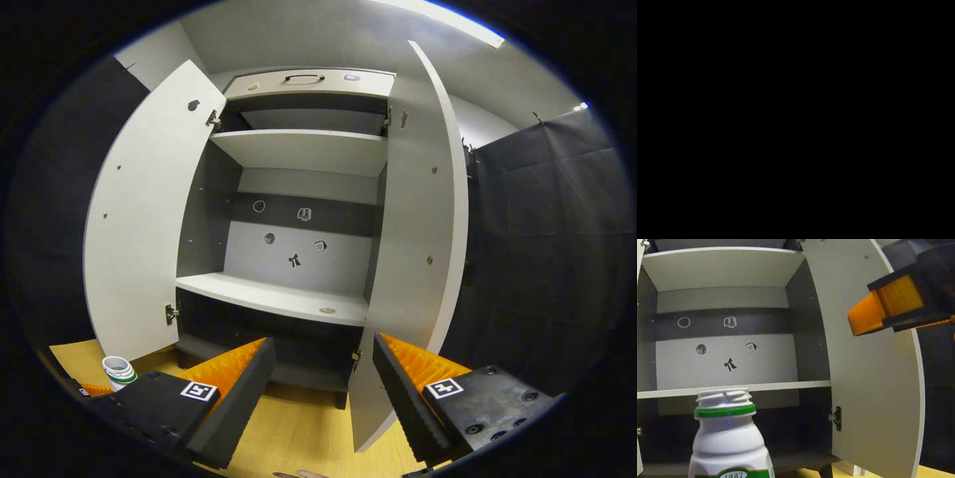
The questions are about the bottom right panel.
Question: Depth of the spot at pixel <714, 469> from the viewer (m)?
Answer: ~0.094 m

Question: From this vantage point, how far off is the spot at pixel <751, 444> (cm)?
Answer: ~10.8 cm

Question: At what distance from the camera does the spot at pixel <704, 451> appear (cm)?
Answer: ~9.8 cm

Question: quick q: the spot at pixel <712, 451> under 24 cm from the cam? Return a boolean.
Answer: True

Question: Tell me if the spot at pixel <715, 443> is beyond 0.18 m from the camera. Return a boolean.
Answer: False

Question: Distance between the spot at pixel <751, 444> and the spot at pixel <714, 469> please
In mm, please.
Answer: ~26 mm

